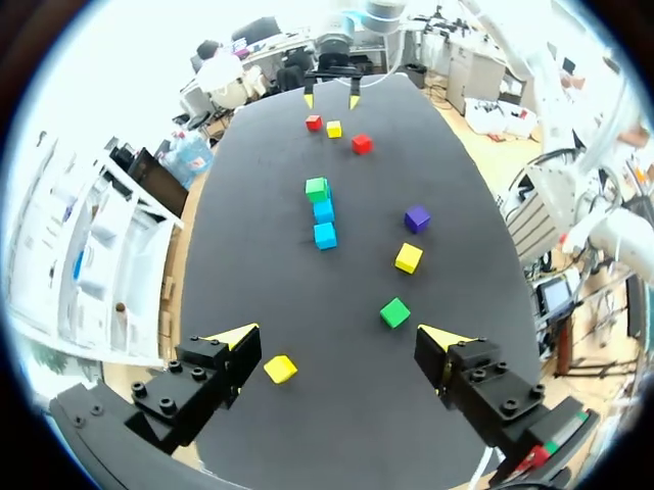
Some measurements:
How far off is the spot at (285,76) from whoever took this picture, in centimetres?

Approximately 167.2 centimetres.

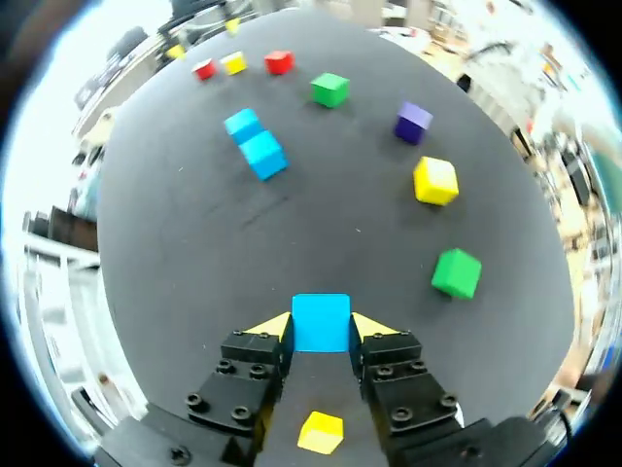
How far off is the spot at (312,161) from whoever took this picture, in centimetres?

Approximately 19.4 centimetres.

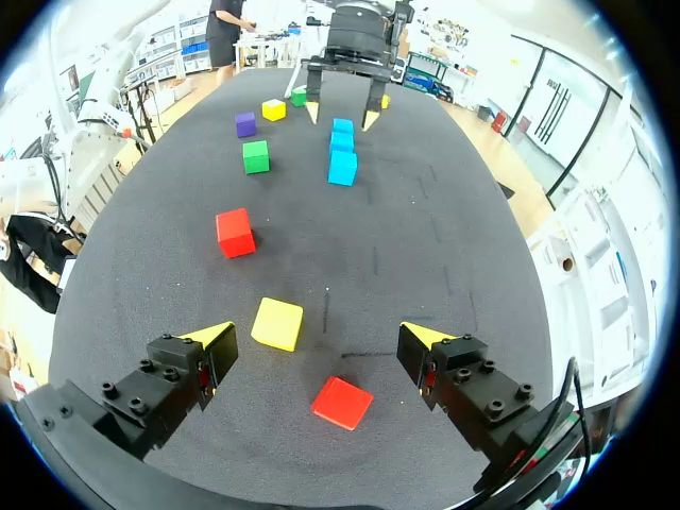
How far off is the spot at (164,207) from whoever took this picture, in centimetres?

Approximately 22.1 centimetres.

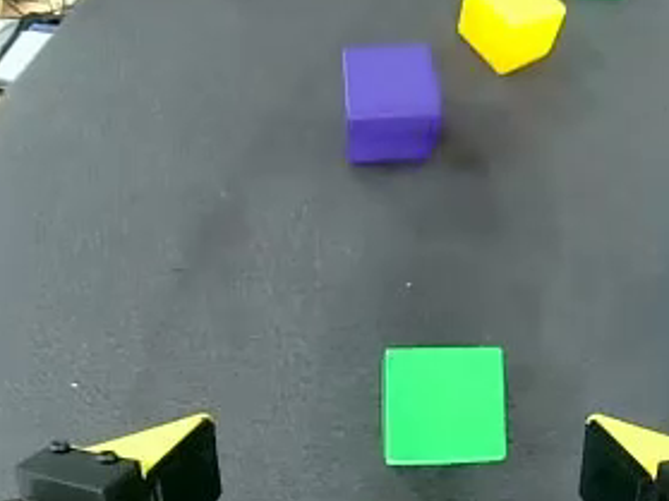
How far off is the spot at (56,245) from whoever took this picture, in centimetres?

Approximately 17.3 centimetres.

